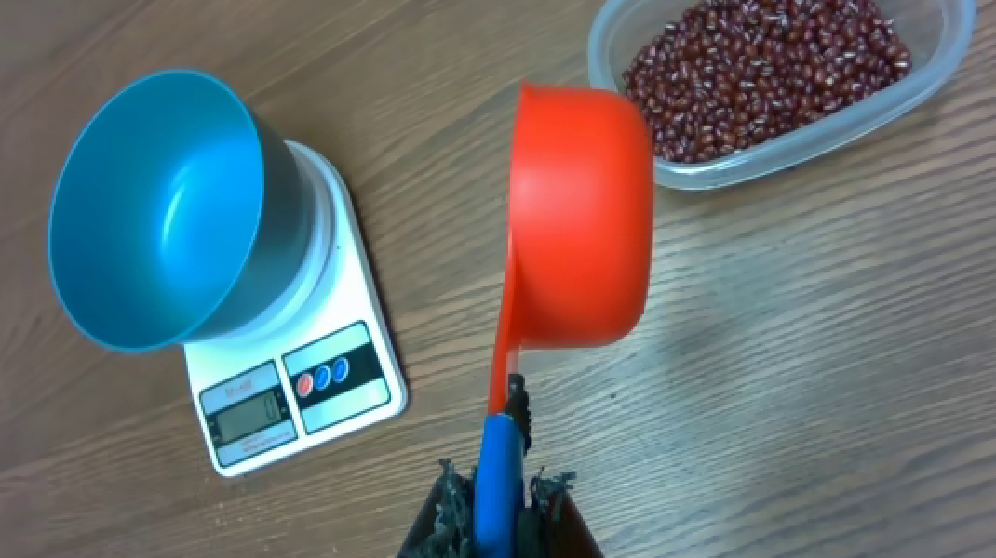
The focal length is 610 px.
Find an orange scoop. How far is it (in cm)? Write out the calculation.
Location: (581, 177)
Opposite edges: (508, 248), (649, 261)
Apparent size = √((649 − 508)² + (261 − 248)²) = 142 px
Real size ≈ 2.8 cm
Depth = focal length × real size / apparent size = 610 × 2.8 / 142 = 12.0 cm
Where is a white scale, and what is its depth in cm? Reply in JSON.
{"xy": [295, 378], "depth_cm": 39.5}
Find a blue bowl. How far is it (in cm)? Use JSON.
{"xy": [179, 218], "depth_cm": 42.0}
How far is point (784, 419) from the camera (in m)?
0.32
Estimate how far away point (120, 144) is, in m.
0.39
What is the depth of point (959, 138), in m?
0.31
